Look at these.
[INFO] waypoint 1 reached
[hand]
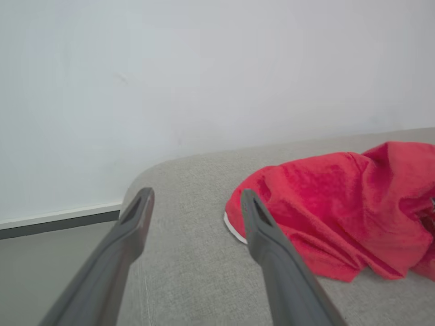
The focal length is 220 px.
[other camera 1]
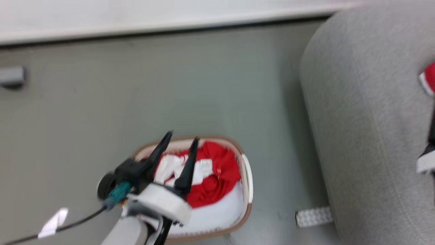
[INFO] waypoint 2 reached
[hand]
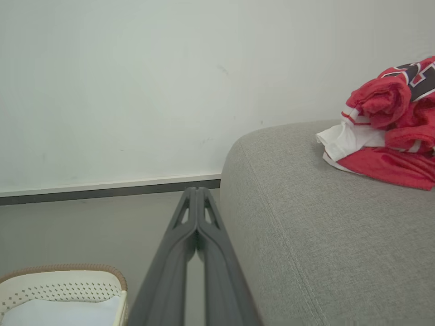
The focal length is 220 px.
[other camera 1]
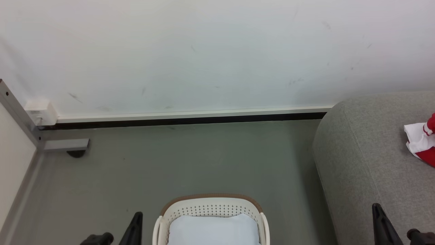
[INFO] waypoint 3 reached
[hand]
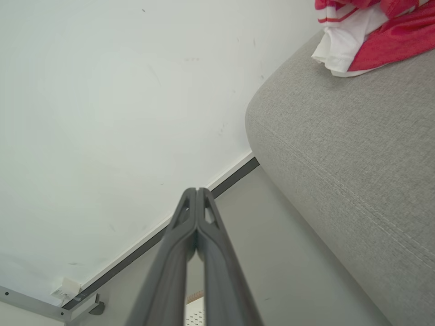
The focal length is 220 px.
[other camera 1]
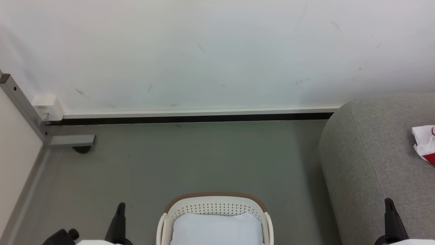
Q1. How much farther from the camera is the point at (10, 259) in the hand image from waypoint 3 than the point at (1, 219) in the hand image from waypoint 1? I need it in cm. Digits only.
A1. 22.5

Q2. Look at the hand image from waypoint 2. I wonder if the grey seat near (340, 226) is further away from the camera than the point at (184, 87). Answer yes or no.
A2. No.

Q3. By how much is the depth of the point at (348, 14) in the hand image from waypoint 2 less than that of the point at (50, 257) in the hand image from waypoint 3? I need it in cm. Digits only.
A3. 20.8

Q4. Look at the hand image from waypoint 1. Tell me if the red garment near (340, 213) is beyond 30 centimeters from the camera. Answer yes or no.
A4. No.

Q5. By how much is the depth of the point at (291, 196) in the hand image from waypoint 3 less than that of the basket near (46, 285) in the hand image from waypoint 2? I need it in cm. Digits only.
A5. 7.4

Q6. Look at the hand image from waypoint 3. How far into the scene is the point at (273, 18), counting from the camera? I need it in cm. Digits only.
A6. 63.4

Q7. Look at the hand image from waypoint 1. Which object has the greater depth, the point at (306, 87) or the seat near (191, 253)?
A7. point at (306, 87)

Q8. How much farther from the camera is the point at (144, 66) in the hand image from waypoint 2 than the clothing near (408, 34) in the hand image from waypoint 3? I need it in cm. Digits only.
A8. 41.2

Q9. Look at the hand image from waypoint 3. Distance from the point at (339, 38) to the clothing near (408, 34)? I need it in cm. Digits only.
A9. 6.1

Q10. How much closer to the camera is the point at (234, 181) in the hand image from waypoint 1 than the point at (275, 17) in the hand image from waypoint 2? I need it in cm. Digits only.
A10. 30.1

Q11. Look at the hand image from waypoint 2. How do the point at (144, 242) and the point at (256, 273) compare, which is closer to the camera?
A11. point at (256, 273)

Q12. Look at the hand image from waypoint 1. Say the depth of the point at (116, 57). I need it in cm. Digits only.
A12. 48.4

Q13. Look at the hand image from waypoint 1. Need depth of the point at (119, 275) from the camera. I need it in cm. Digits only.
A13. 6.8

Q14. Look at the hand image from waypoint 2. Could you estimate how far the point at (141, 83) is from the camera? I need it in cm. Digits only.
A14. 65.3

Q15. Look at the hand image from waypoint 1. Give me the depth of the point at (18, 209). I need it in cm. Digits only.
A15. 56.9

